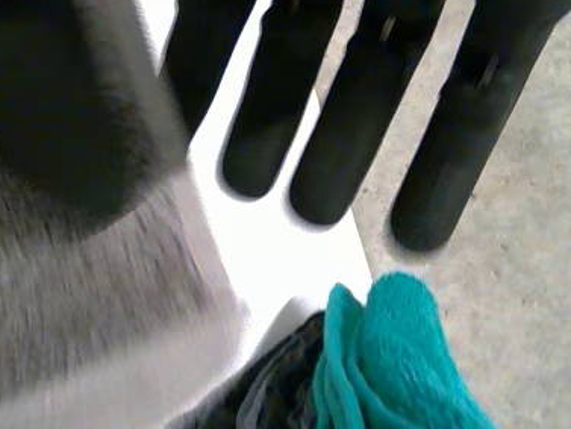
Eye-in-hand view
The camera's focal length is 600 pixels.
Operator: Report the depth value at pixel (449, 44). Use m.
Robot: roughly 0.541 m
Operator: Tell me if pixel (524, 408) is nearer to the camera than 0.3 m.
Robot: no
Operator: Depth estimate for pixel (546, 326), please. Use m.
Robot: roughly 0.558 m
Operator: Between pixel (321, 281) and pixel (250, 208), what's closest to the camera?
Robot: pixel (250, 208)
